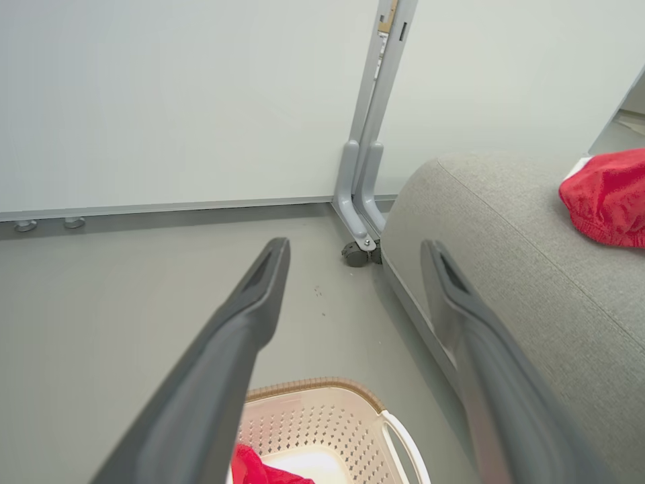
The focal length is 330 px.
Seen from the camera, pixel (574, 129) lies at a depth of 1023 millimeters.
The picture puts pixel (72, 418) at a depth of 464 millimeters.
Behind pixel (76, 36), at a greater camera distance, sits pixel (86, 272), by 155 millimeters.
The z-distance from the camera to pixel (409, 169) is 890 millimeters.
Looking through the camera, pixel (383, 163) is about 847 millimeters away.
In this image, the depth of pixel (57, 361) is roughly 514 millimeters.
